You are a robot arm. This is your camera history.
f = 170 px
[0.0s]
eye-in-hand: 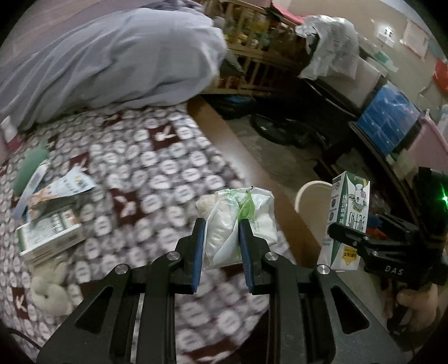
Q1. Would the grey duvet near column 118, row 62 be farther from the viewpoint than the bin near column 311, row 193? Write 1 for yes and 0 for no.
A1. 0

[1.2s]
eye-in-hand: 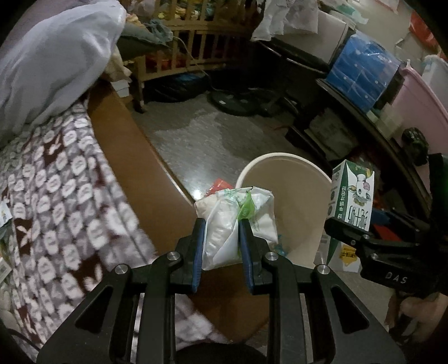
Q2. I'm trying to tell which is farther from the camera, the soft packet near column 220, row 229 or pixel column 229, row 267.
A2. pixel column 229, row 267

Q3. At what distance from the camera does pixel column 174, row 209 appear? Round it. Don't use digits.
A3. seventeen centimetres

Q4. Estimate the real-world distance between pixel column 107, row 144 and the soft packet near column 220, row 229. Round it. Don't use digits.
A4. twenty centimetres

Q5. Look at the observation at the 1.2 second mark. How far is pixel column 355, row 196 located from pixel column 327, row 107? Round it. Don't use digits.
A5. eighty-four centimetres

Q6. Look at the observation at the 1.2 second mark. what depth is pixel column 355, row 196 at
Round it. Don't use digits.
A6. fourteen centimetres

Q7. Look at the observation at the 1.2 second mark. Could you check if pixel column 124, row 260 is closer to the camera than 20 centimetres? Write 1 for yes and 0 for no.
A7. 1

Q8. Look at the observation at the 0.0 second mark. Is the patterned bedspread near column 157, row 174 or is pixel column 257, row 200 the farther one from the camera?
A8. the patterned bedspread near column 157, row 174

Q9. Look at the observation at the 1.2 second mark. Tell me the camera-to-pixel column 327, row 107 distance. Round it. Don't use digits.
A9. seventy-three centimetres

